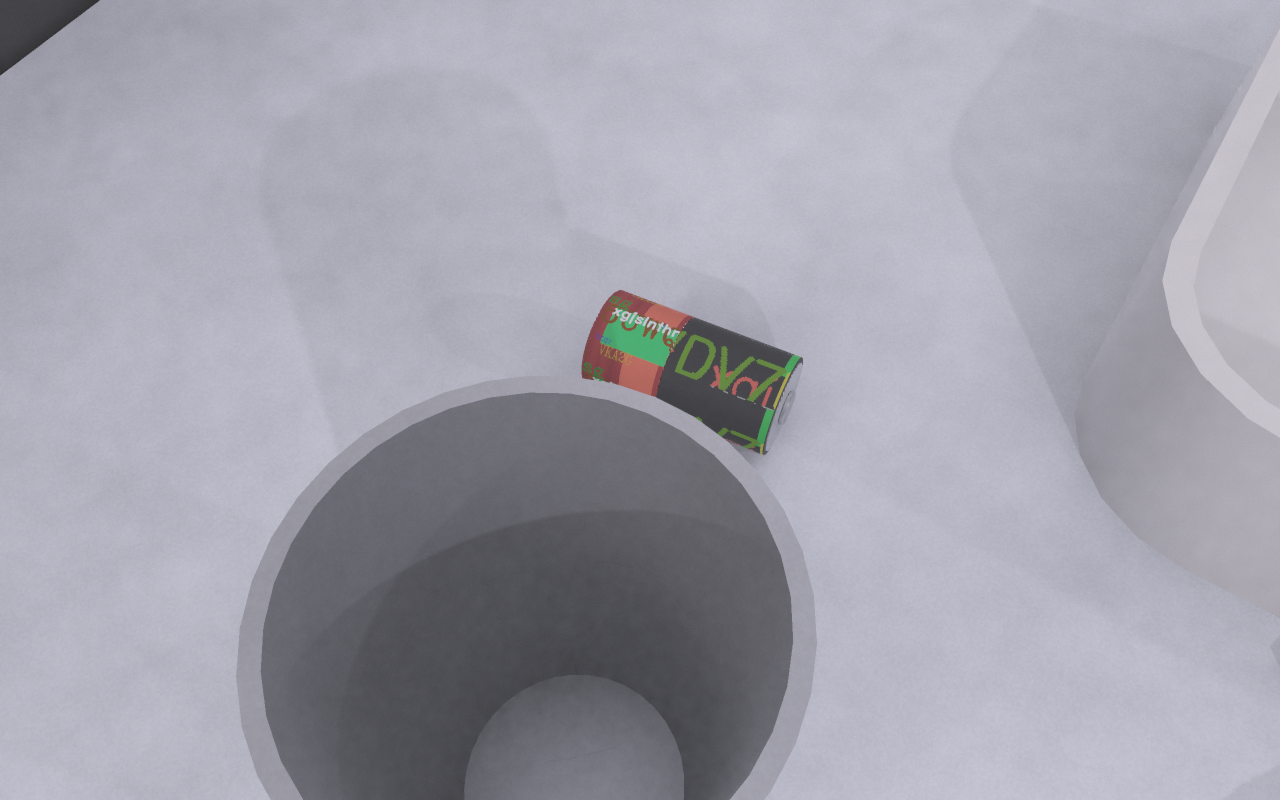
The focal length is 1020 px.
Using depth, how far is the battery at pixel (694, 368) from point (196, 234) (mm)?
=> 161
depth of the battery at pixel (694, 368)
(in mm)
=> 243
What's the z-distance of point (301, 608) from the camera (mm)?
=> 141
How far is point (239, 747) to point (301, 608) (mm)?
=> 99
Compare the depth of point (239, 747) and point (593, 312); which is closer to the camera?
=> point (239, 747)
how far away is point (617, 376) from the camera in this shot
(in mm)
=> 251
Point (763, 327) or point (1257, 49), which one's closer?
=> point (763, 327)
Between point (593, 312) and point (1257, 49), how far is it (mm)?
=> 248
